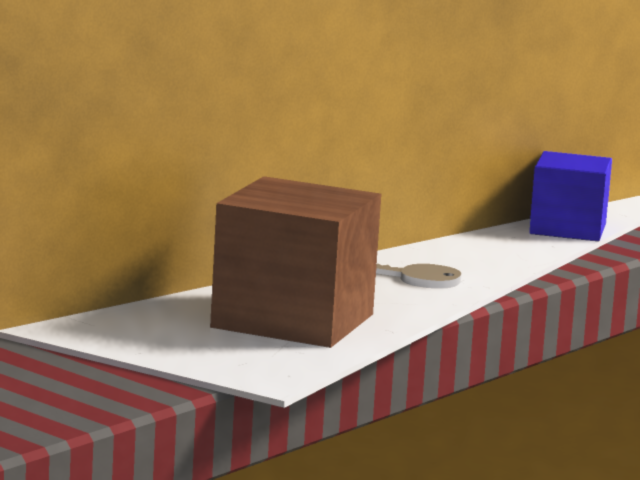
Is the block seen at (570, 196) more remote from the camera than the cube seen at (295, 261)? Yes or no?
Yes
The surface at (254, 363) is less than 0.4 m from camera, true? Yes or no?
No
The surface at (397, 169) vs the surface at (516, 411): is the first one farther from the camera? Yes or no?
No
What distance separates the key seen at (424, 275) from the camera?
0.891 m
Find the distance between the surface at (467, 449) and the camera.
3.441 m
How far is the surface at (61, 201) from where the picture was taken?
0.818 m
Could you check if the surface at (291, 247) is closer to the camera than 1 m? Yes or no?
Yes
